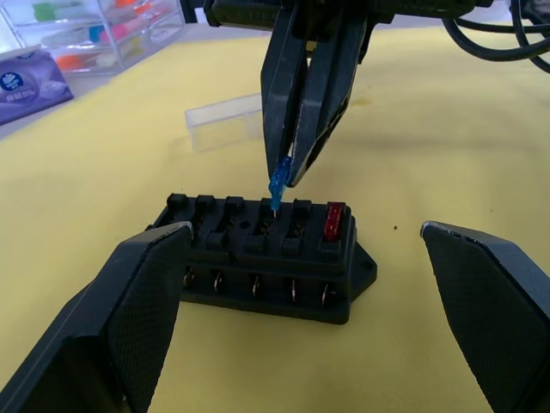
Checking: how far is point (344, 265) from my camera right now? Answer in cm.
The z-distance from the camera to point (344, 265) is 12.7 cm.
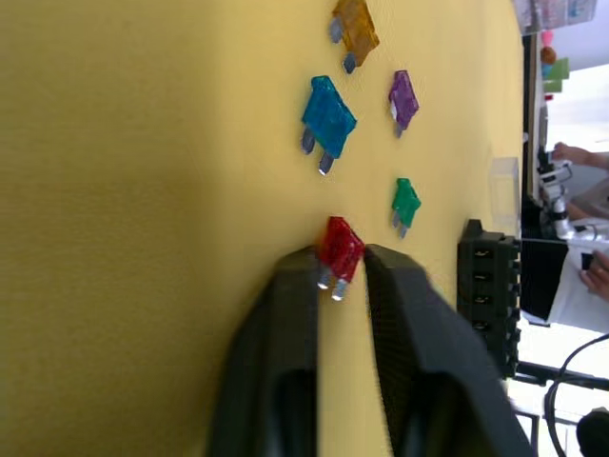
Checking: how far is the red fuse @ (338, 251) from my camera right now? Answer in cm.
The z-distance from the camera to the red fuse @ (338, 251) is 10.1 cm.
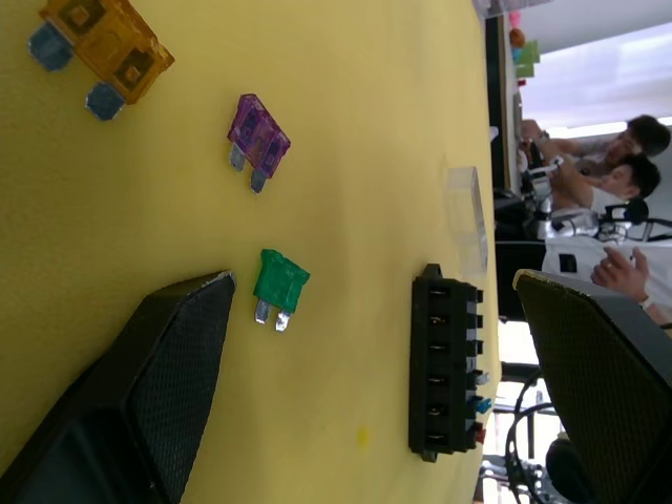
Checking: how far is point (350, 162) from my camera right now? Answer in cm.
The z-distance from the camera to point (350, 162) is 15.8 cm.
